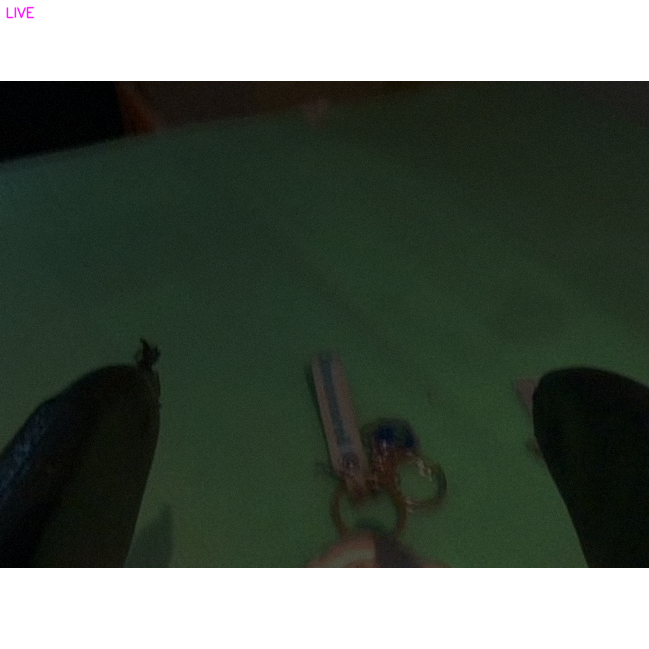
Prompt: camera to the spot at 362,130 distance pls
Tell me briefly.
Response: About 17.4 in.

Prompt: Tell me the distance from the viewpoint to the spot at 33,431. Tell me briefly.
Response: Around 2.8 in.

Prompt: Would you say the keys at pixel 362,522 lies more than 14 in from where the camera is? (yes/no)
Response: no

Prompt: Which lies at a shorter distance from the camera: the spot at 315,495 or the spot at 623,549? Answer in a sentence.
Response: The spot at 623,549 is closer to the camera.

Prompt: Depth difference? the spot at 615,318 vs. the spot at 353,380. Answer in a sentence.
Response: Depth difference is 2.0 in.

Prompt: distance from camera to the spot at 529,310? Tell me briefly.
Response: 12.0 in from the camera.

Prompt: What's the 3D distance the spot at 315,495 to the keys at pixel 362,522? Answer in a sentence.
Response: That's roughly 0.8 in.

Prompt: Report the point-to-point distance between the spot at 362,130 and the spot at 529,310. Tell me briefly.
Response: approx 8.3 in

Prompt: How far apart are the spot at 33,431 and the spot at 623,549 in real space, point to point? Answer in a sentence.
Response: It comes to 3.0 in.

